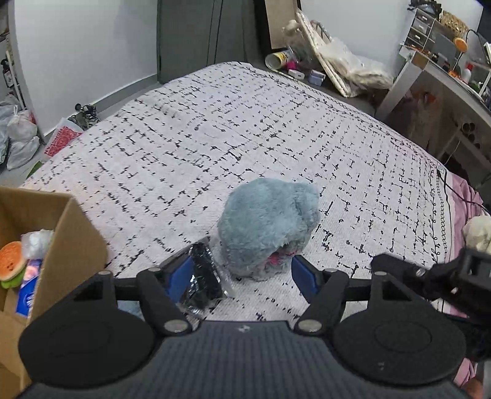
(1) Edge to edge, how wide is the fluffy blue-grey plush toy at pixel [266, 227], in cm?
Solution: 8.0cm
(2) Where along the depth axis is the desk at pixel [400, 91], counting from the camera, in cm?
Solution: 47.1cm
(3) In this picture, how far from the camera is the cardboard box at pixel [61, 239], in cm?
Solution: 12.8cm
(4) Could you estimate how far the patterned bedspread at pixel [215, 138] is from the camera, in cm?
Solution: 33.7cm
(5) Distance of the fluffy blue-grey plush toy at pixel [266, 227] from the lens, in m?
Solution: 0.175m
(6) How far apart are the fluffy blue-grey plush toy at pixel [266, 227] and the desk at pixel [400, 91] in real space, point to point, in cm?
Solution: 62.0cm
